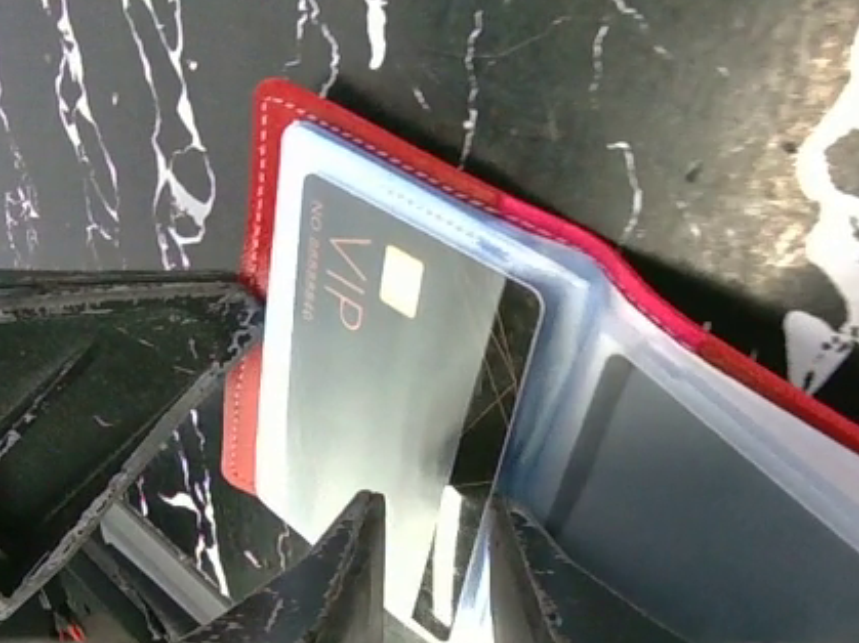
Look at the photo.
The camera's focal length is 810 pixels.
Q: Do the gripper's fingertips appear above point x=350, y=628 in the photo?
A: yes
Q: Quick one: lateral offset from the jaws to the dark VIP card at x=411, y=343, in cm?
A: left 0.5 cm
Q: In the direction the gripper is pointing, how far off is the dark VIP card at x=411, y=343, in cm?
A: 1.9 cm
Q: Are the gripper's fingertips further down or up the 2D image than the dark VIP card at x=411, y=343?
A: down
